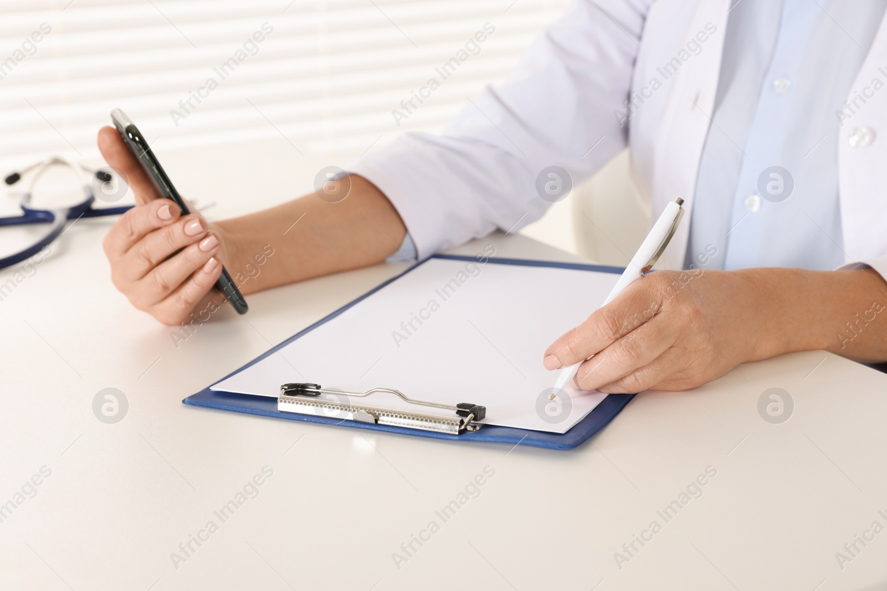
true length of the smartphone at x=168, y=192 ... 15.4 cm.
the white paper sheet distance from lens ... 67.1 cm.
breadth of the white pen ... 1.0 cm.
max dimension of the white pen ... 13.4 cm.
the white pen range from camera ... 61.6 cm.
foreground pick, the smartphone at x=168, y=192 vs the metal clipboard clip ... The metal clipboard clip.
